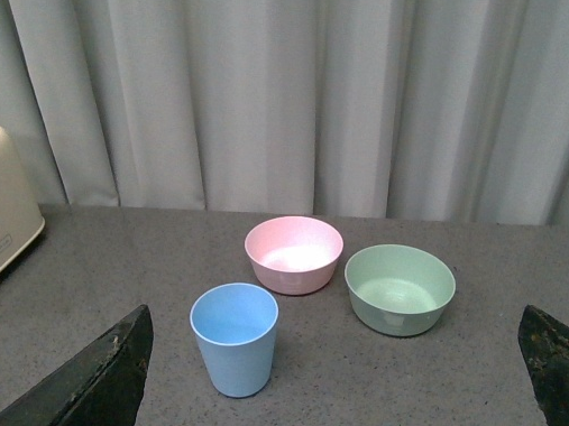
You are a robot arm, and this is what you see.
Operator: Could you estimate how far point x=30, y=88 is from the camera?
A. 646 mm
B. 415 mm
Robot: A.
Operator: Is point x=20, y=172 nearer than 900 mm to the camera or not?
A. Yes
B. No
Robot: A.
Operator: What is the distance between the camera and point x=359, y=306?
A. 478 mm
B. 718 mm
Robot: A.
